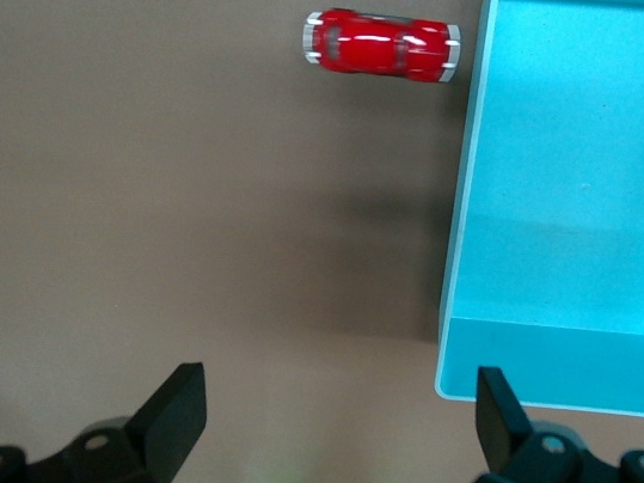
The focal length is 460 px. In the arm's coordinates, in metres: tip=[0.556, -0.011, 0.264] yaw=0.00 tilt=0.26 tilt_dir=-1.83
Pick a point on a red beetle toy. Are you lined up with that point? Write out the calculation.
Red beetle toy: pixel (344, 41)
Going straight down, the gripper lands at: (380, 169)
Offset right in the image: about -0.023 m
Offset up in the image: about 0.108 m
Image right, in the arm's axes = (cos(yaw), sin(yaw)) = (cos(0.00), sin(0.00)) = (1.000, 0.000)
Image up, in the arm's axes = (-sin(yaw), cos(yaw)) = (0.000, 1.000)
Move = offset right * image right + offset up * image up = -0.023 * (1.000, 0.000) + 0.108 * (0.000, 1.000) = (-0.023, 0.108) m
New position = tip + move = (0.556, -0.011) + (-0.023, 0.108) = (0.533, 0.097) m
Length of the move = sqrt((-0.023)^2 + 0.108^2) = 0.110 m
Lined up (within 0.02 m)? 0.110 >= 0.02, so no
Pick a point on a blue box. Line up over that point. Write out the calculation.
Blue box: pixel (600, 274)
Going straight down, the gripper lands at: (380, 169)
Offset right in the image: about 0.209 m
Offset up in the image: about -0.102 m
Image right, in the arm's axes = (cos(yaw), sin(yaw)) = (cos(0.00), sin(0.00)) = (1.000, 0.000)
Image up, in the arm's axes = (-sin(yaw), cos(yaw)) = (0.000, 1.000)
Move = offset right * image right + offset up * image up = 0.209 * (1.000, 0.000) + (-0.102) * (0.000, 1.000) = (0.209, -0.102) m
New position = tip + move = (0.556, -0.011) + (0.209, -0.102) = (0.765, -0.113) m
Length of the move = sqrt(0.209^2 + (-0.102)^2) = 0.233 m
Already lined up (within 0.02 m)? 0.233 >= 0.02, so no
